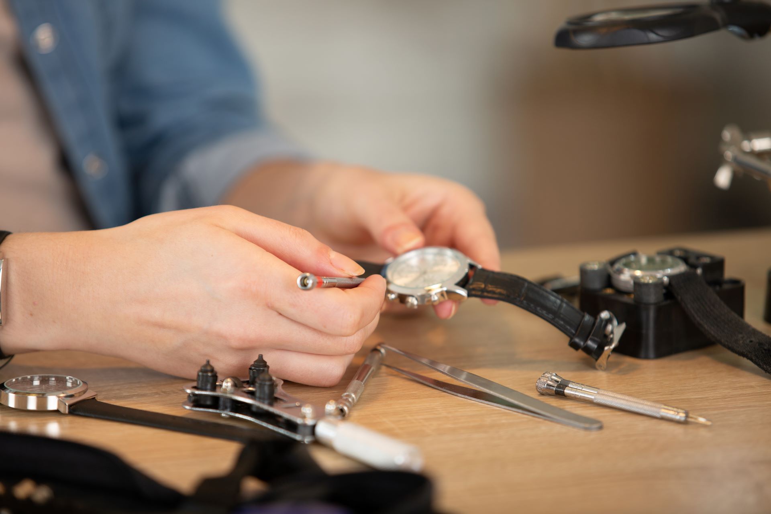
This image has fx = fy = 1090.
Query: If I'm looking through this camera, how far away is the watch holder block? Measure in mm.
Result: 552 millimetres.
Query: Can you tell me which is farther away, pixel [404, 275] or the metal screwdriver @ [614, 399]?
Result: Pixel [404, 275].
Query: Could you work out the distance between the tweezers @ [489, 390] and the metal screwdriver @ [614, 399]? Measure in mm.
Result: 57 millimetres.
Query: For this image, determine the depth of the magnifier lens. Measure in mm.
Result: 568 millimetres.
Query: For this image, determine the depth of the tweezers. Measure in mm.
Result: 509 millimetres.
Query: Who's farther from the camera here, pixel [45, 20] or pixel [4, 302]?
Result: Pixel [45, 20].
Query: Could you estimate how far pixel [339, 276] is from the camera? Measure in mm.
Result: 518 millimetres.
